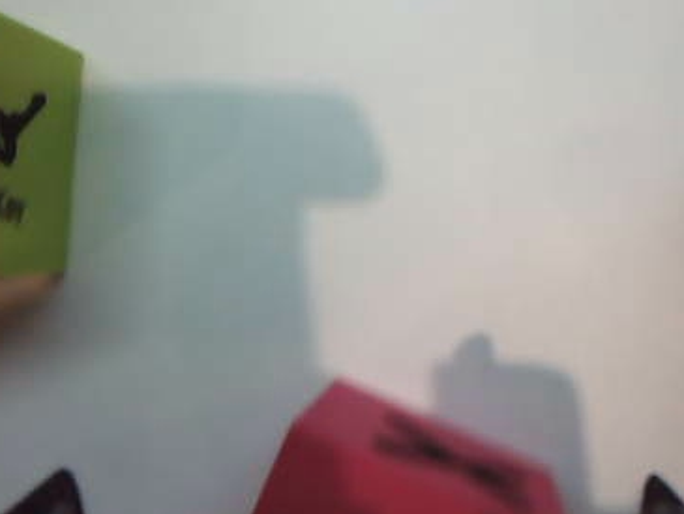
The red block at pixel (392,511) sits 5 centimetres from the gripper's fingertips.
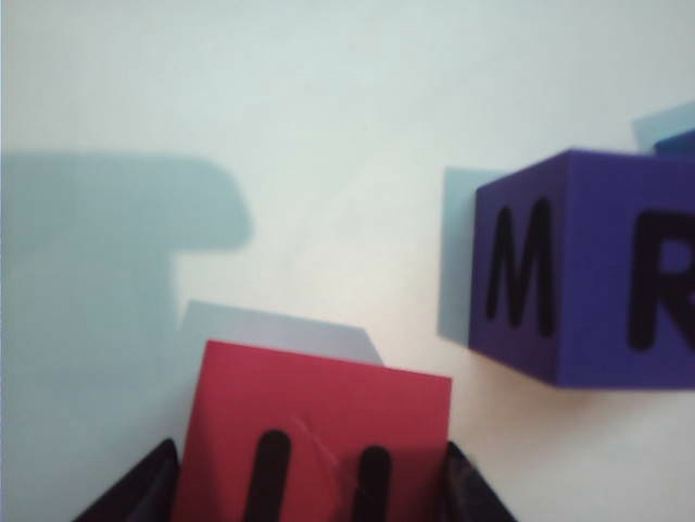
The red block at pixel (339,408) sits 1 centimetre from the gripper's fingertips.
